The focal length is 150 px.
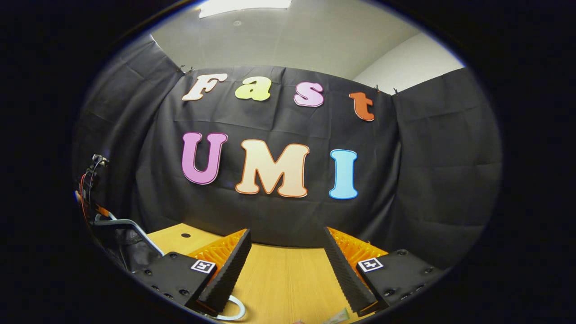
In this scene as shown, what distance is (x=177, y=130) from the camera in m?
0.675

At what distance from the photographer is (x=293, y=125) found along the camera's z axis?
2.560ft

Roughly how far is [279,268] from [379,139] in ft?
3.346

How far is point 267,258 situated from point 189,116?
3.252 feet

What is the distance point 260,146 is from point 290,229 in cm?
51.9

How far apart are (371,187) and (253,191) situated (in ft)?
2.252

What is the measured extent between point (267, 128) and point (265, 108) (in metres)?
0.154

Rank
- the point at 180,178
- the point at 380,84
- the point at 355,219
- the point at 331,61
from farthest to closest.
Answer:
the point at 331,61
the point at 380,84
the point at 355,219
the point at 180,178

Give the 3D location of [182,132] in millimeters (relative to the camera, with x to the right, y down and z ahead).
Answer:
(-641, -230, 679)

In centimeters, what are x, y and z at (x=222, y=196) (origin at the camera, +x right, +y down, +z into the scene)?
(-33.9, 17.9, 66.9)

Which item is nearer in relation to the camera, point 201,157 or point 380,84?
point 201,157

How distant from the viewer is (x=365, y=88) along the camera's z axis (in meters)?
0.899

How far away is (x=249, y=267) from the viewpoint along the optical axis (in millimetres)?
425

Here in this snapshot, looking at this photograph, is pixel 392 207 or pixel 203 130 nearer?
pixel 203 130

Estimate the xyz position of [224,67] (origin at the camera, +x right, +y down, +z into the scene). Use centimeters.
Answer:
(-51.0, -89.0, 80.5)

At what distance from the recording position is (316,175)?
75.2cm

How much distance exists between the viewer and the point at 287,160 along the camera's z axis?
0.744m

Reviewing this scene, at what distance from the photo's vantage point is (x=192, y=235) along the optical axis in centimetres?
55.1

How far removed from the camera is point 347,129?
81.7 cm

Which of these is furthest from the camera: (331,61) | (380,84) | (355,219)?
(331,61)

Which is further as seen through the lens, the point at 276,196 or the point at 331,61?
the point at 331,61

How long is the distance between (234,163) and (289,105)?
0.500m

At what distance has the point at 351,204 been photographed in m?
0.740
